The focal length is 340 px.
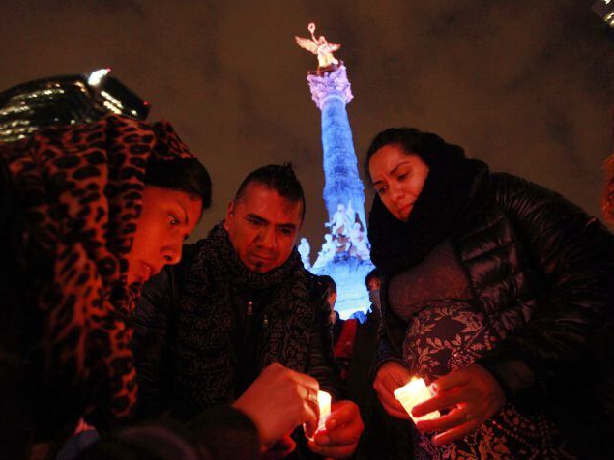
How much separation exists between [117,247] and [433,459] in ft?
6.74

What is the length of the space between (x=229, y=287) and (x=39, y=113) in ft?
187

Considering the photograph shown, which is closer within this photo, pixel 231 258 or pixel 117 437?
pixel 117 437

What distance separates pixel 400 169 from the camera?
2727mm

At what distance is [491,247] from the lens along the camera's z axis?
2055mm

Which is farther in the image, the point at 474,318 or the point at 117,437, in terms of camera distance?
the point at 474,318

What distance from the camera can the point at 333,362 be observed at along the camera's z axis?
3.20m

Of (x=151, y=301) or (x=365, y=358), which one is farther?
(x=365, y=358)

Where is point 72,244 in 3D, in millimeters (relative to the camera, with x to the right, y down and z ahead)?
(-801, 49, 1244)

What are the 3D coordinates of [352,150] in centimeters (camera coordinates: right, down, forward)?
(426, -736, 3127)

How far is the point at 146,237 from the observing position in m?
1.86

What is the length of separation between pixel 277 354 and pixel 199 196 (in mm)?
1448

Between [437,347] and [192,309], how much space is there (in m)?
1.90

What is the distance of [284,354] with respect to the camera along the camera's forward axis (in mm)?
2841

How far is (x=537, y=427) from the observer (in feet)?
5.40

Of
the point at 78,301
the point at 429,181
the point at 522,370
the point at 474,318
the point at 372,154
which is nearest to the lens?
the point at 78,301

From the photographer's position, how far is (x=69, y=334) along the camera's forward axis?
120cm

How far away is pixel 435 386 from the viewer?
1.56m

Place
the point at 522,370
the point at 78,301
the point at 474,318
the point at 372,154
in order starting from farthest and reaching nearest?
1. the point at 372,154
2. the point at 474,318
3. the point at 522,370
4. the point at 78,301

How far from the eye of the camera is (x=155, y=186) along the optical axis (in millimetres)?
1933

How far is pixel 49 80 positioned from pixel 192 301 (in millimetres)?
59942

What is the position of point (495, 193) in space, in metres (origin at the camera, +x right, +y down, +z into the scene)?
(1.28, -0.25, 2.25)

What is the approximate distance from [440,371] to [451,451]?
41 centimetres
